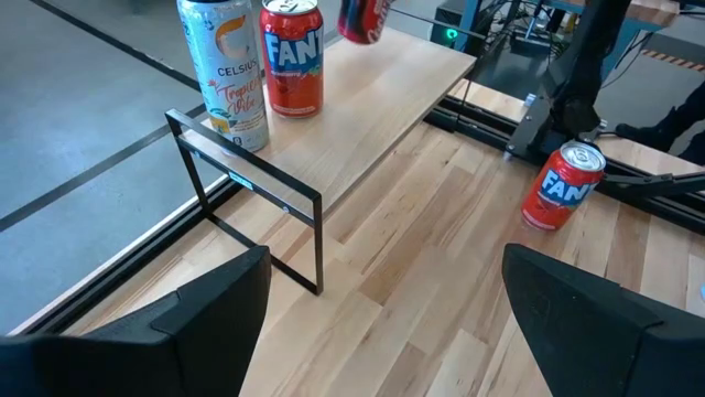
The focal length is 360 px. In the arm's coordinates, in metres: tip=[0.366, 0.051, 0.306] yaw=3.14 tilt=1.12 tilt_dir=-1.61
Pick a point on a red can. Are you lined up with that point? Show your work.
Red can: pixel (571, 174)
Going straight down, the gripper lands: below the picture
Gap right in the picture: about 0.274 m
Gap up in the picture: about 0.272 m
Picture right, in the arm's axes = (cos(yaw), sin(yaw)) = (cos(3.14), sin(3.14)) = (-1.000, 0.002)
Picture up, in the arm's axes = (-sin(yaw), cos(yaw)) = (-0.002, -1.000)
Move = gap right * picture right + gap up * picture up = 0.274 * (-1.000, 0.002) + 0.272 * (-0.002, -1.000) = (-0.275, -0.271) m
Target = tip + move = (0.366, 0.051) + (-0.275, -0.271) = (0.091, -0.220) m
Distance to move = sqrt((-0.275)^2 + (-0.271)^2) = 0.386 m
Lined up (within 0.02 m)? 0.386 >= 0.02, so no
